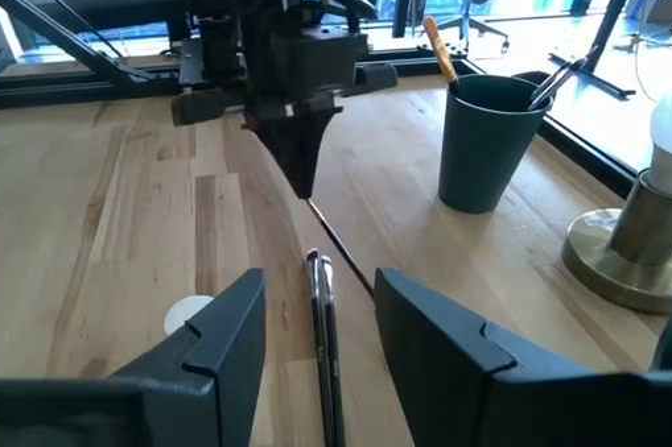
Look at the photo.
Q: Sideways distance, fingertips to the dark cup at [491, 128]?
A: Right by 14.8 cm.
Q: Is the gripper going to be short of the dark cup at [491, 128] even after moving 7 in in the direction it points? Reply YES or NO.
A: YES.
